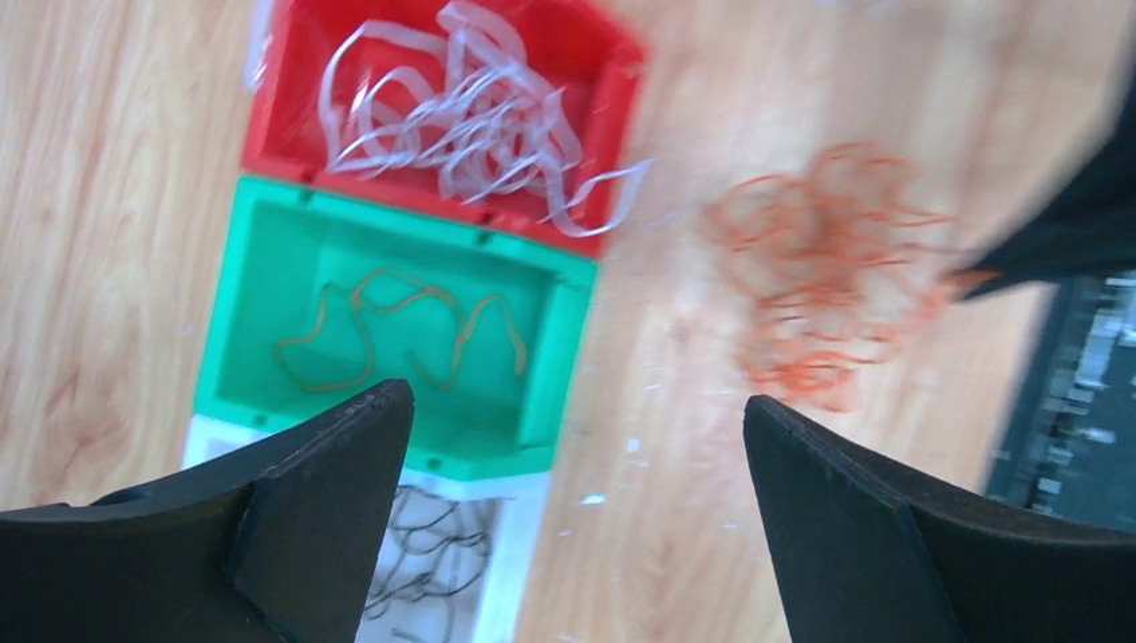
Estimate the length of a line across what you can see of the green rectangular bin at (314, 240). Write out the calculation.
Physical span ~ 18.2 cm
Edges: (217, 296), (571, 378)
Apparent span = sqrt((571 - 217)**2 + (378 - 296)**2) = 363 px
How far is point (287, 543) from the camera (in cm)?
8.9
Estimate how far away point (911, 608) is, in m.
0.073
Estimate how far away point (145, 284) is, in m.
0.360
